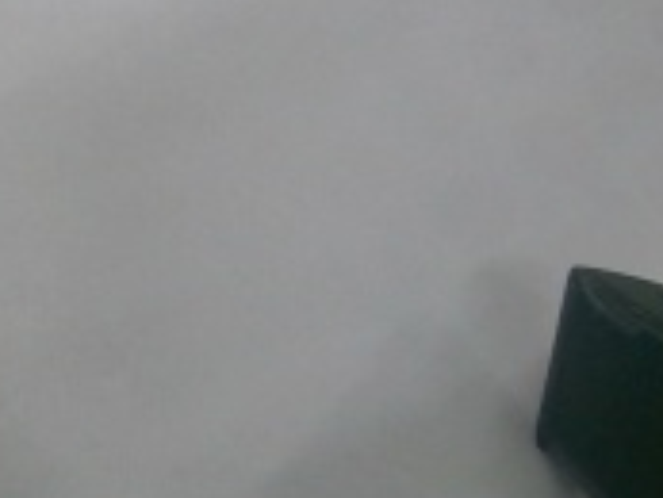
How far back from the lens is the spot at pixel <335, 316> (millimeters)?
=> 113 mm
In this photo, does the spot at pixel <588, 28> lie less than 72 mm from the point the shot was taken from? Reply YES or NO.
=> NO
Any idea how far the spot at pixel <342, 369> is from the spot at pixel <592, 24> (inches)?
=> 3.0 in
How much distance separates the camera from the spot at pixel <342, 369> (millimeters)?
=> 109 mm
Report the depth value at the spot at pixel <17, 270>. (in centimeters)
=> 10.6 cm
